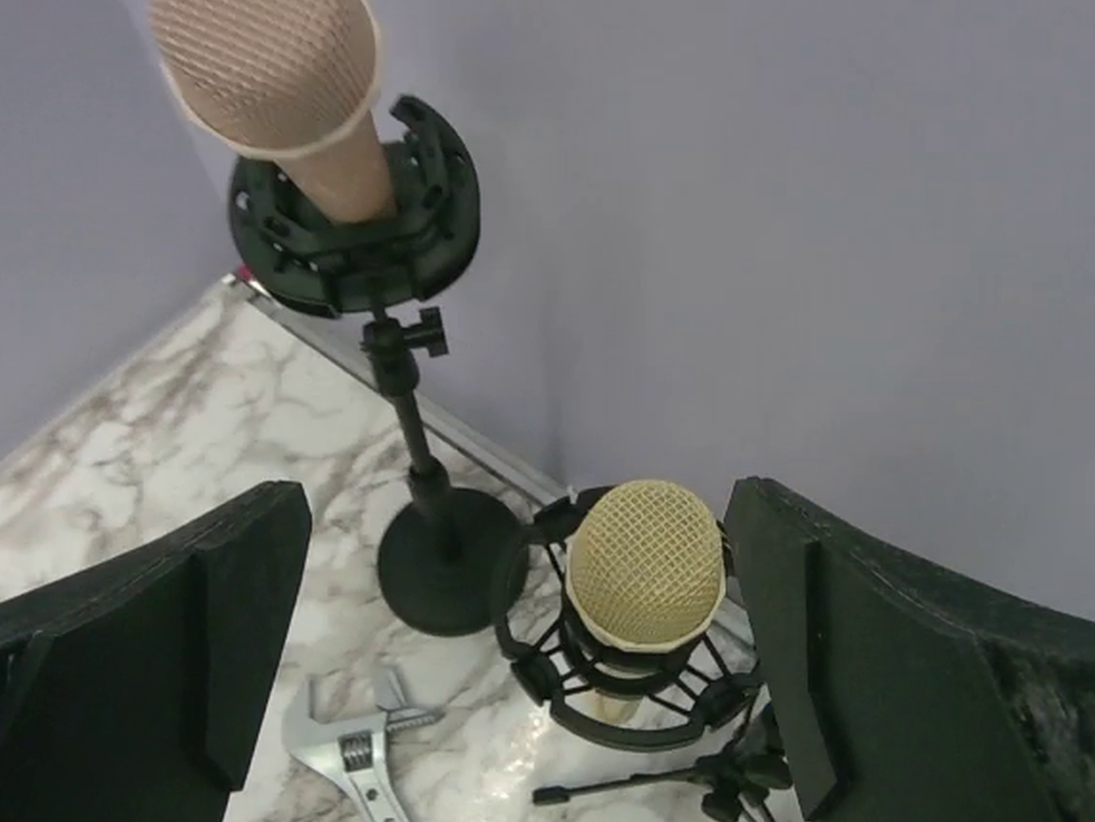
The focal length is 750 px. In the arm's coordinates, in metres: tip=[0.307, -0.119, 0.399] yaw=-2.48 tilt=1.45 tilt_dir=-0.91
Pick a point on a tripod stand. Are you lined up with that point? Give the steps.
Tripod stand: at (718, 776)
Where the gripper would land if it went straight down: (540, 664)
Offset right in the picture: about 0.093 m
Offset up in the picture: about -0.013 m
Picture right, in the arm's axes = (cos(yaw), sin(yaw)) = (cos(-2.48), sin(-2.48)) = (-0.789, -0.614)
Picture up, in the arm's axes = (-sin(yaw), cos(yaw)) = (0.614, -0.789)
Move = offset right * picture right + offset up * picture up = 0.093 * (-0.789, -0.614) + (-0.013) * (0.614, -0.789) = (-0.081, -0.047) m
New position = tip + move = (0.307, -0.119) + (-0.081, -0.047) = (0.226, -0.166) m
Distance to move = sqrt((-0.081)^2 + (-0.047)^2) = 0.094 m
Lined up (within 0.02 m)? 0.094 >= 0.02, so no
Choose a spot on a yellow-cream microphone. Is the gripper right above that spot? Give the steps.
Yellow-cream microphone: at (646, 560)
Where the gripper would land if it went straight down: (540, 664)
Offset right in the picture: about 0.031 m
Offset up in the picture: about 0.012 m
Picture right, in the arm's axes = (cos(yaw), sin(yaw)) = (cos(-2.48), sin(-2.48)) = (-0.789, -0.614)
Picture up, in the arm's axes = (-sin(yaw), cos(yaw)) = (0.614, -0.789)
Move = offset right * picture right + offset up * picture up = 0.031 * (-0.789, -0.614) + 0.012 * (0.614, -0.789) = (-0.017, -0.029) m
New position = tip + move = (0.307, -0.119) + (-0.017, -0.029) = (0.290, -0.148) m
Distance to move = sqrt((-0.017)^2 + (-0.029)^2) = 0.034 m
Lined up (within 0.02 m)? 0.034 >= 0.02, so no
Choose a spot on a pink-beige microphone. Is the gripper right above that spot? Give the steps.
Pink-beige microphone: at (265, 33)
Where the gripper would land if it went straight down: (540, 664)
Offset right in the picture: about -0.049 m
Offset up in the picture: about 0.079 m
Picture right, in the arm's axes = (cos(yaw), sin(yaw)) = (cos(-2.48), sin(-2.48)) = (-0.789, -0.614)
Picture up, in the arm's axes = (-sin(yaw), cos(yaw)) = (0.614, -0.789)
Move = offset right * picture right + offset up * picture up = -0.049 * (-0.789, -0.614) + 0.079 * (0.614, -0.789) = (0.087, -0.032) m
New position = tip + move = (0.307, -0.119) + (0.087, -0.032) = (0.394, -0.151) m
Distance to move = sqrt(0.087^2 + (-0.032)^2) = 0.093 m
Lined up (within 0.02 m)? 0.093 >= 0.02, so no
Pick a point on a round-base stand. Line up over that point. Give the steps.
Round-base stand: at (431, 570)
Where the gripper would land if it went straight down: (540, 664)
Offset right in the picture: about -0.086 m
Offset up in the picture: about 0.126 m
Picture right, in the arm's axes = (cos(yaw), sin(yaw)) = (cos(-2.48), sin(-2.48)) = (-0.789, -0.614)
Picture up, in the arm's axes = (-sin(yaw), cos(yaw)) = (0.614, -0.789)
Move = offset right * picture right + offset up * picture up = -0.086 * (-0.789, -0.614) + 0.126 * (0.614, -0.789) = (0.145, -0.047) m
New position = tip + move = (0.307, -0.119) + (0.145, -0.047) = (0.452, -0.166) m
Distance to move = sqrt(0.145^2 + (-0.047)^2) = 0.152 m
Lined up before the move (within 0.02 m)? 0.152 >= 0.02, so no
